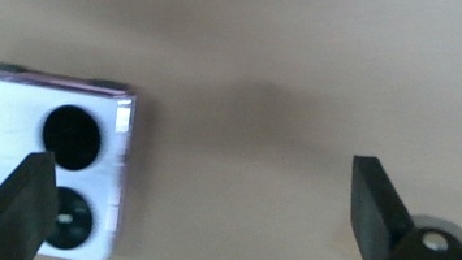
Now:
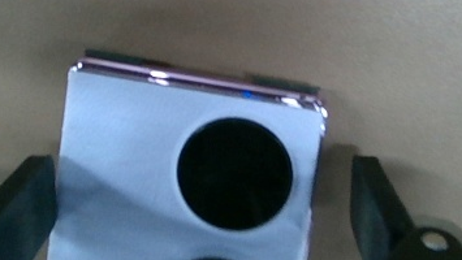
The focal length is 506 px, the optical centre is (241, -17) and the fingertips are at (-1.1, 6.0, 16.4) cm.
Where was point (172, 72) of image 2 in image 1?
[42, 77]
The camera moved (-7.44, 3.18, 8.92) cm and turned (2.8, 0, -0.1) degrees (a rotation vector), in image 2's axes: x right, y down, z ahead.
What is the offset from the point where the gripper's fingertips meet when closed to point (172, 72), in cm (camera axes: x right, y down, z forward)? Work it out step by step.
Match in image 1: (42, 77)
Lens distortion: small
Without the rotation = (42, 77) rotated by (-2.8, 0, 0.1) degrees = (40, 102)
Shift in x = 40 - 172 = -132 px
Pixels from centre = 40 - 241 = -201 px
Depth = (focal length * move right - pixels from centre * move ahead) / shift = (506 * (-7.44) - (-201) * 8.92) / (-132) = (-3764.64 - (-1792.92)) / (-132) = -1971.72 / (-132) = 14.9 cm
Right of the camera = (x - centre x) * depth / focal length = (172 - 241) * 14.9 / 506 = -2.0 cm
Down from the camera = (y - centre y) * depth / focal length = (72 - (-17)) * 14.9 / 506 = 2.6 cm
From the fingertips = (right, down, depth) - fingertips = (-2.0, 2.6, 14.9) - (-1.1, 6.0, 16.4) = (-0.9, -3.4, -1.5) cm
Between the fingers? no
